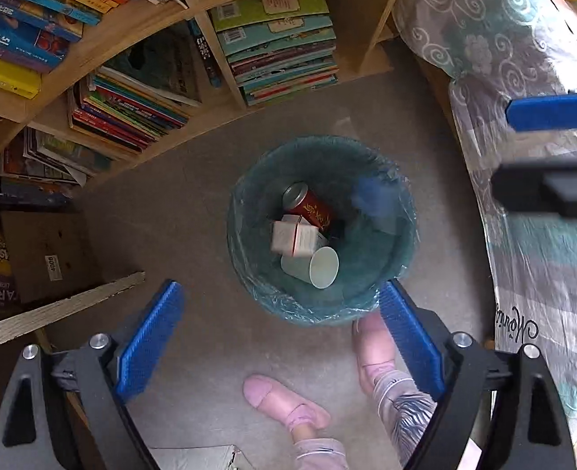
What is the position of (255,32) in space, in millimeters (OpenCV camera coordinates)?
(-52, -327, 357)

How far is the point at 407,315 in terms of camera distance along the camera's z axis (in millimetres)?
89

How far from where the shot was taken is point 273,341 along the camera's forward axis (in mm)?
619

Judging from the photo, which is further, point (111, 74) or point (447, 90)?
point (447, 90)

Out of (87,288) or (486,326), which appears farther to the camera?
(486,326)

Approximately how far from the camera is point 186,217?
60.3cm

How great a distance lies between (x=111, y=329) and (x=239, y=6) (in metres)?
0.811

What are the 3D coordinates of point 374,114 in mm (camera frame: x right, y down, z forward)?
(207, -284, 591)

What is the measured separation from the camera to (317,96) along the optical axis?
1.931 ft

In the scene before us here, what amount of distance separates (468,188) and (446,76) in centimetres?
30.6

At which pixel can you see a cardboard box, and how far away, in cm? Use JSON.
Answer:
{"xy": [49, 257], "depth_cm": 43.0}

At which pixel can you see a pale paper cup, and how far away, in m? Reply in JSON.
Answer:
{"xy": [316, 268], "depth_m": 0.462}

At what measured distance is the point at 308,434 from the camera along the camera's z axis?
503 mm

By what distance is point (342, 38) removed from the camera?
518 millimetres

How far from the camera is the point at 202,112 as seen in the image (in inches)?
22.79

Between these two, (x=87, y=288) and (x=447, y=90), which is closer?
(x=447, y=90)

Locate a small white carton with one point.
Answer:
[296,239]

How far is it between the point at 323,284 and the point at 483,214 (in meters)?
0.356

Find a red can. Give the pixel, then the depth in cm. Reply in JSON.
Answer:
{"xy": [309, 205], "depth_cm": 51.0}

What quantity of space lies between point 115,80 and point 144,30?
17.4cm

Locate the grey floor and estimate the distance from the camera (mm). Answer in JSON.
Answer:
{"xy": [200, 212], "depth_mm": 603}

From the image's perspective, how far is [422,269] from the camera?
2.004 ft
